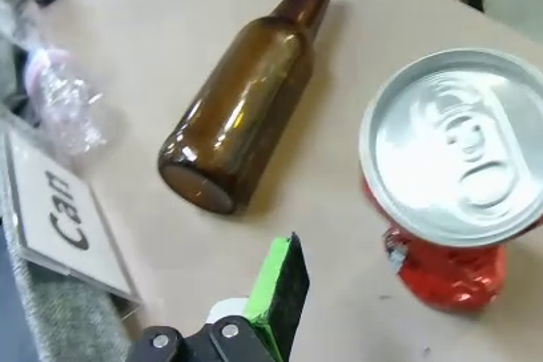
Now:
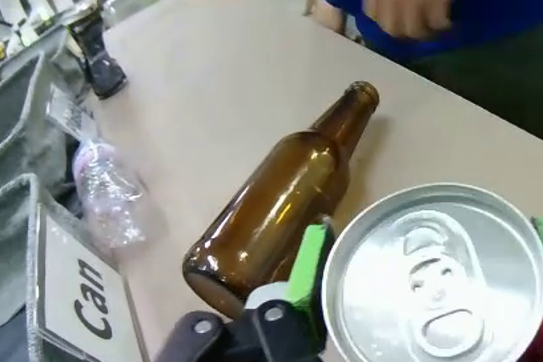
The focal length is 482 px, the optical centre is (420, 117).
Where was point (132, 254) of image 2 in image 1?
[95, 159]
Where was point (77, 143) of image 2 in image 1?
[26, 53]
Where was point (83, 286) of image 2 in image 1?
[54, 198]
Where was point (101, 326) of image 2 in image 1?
[77, 237]
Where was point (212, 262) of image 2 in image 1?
[188, 153]
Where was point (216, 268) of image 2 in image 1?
[193, 158]
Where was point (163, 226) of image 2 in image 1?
[122, 127]
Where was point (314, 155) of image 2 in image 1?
[279, 39]
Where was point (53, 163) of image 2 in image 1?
[4, 76]
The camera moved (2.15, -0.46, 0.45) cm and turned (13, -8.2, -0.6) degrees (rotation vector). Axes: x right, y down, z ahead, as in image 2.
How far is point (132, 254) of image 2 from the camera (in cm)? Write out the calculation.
Same point in image 1: (95, 159)
Lens distortion: too large to triangulate
Estimated depth ≈ 31.3 cm
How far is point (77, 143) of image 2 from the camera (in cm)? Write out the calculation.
Same point in image 1: (26, 53)
Lens distortion: too large to triangulate
Estimated depth ≈ 41.3 cm
